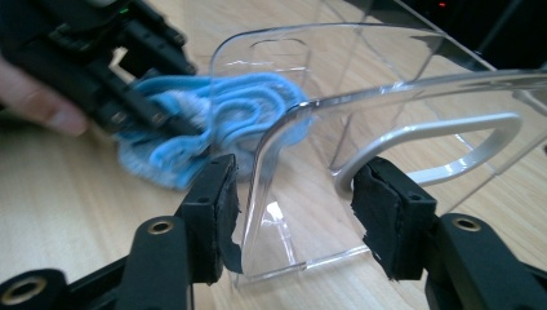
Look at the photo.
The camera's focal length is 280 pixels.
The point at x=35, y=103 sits 0.143 m from the camera.
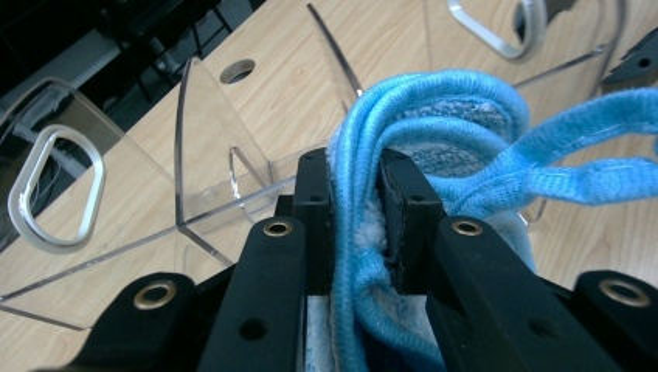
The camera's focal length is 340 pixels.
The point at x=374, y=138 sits 0.101 m from the camera.
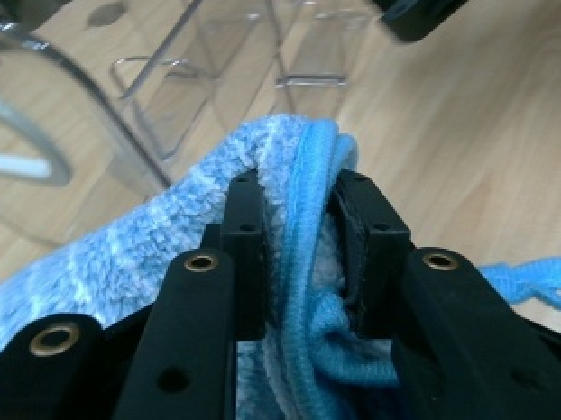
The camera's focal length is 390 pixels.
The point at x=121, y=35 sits 0.372 m from the camera.
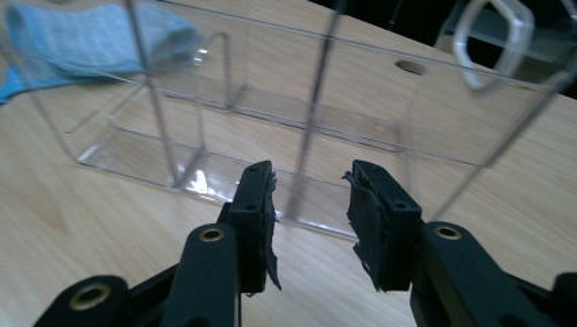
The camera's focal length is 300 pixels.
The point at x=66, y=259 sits 0.162 m from the camera.
